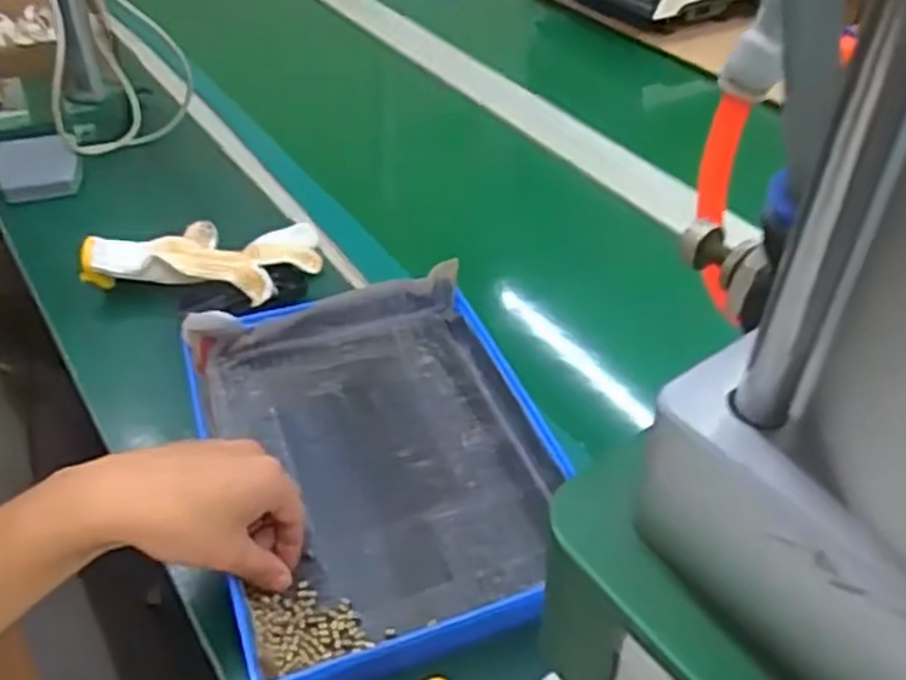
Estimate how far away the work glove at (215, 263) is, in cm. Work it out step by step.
Edges: (78, 261), (323, 264)
Real size ~ 23.3 cm
Size in pixels = sqrt((323 - 78)**2 + (264 - 261)**2) = 245 px
Focal length ~ 830 px
Distance = focal length * real size / size in pixels = 830 * 23.3 / 245 = 78.9 cm
